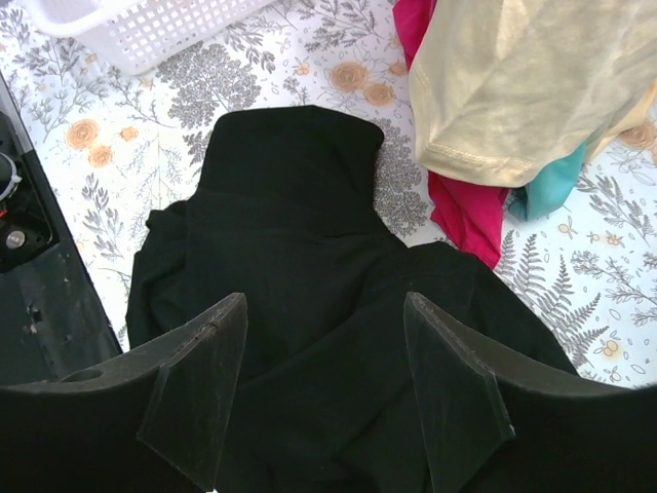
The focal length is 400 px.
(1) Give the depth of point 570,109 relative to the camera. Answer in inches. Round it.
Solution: approximately 7 in
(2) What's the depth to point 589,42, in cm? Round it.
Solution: approximately 16 cm
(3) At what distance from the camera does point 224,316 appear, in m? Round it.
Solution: approximately 0.12 m
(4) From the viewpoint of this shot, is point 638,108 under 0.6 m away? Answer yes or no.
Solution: yes
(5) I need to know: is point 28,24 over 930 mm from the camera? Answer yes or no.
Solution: no
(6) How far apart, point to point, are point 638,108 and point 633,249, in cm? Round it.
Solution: approximately 12 cm
